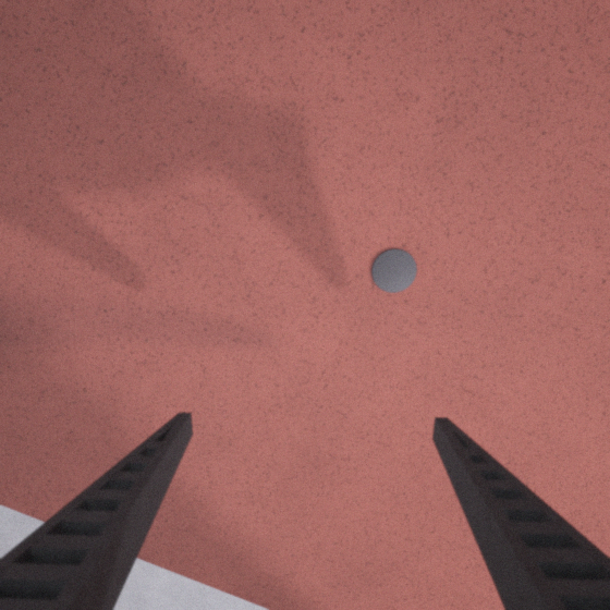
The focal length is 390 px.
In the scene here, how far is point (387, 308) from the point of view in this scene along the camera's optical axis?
0.204 m

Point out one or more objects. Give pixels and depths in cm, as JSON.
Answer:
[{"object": "coin", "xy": [393, 270], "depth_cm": 19.6}]

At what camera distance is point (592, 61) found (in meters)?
0.169

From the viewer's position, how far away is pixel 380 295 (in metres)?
0.202

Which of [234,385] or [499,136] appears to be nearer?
[499,136]

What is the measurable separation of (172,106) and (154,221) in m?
0.053

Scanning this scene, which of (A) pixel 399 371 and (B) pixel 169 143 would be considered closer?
(B) pixel 169 143

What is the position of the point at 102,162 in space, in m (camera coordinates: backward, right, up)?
(-0.183, -0.095, 0.067)

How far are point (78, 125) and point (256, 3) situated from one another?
96 millimetres

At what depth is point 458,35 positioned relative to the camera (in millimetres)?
167

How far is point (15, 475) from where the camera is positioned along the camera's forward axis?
0.238m

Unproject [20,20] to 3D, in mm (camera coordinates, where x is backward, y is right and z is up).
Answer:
(-166, -122, 122)

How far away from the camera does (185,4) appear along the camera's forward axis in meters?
0.164

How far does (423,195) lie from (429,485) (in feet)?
0.564

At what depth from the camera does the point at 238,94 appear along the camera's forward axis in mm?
174

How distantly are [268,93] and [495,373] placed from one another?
0.184 meters

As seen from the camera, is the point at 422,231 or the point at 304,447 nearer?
the point at 422,231

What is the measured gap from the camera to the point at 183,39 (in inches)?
6.61
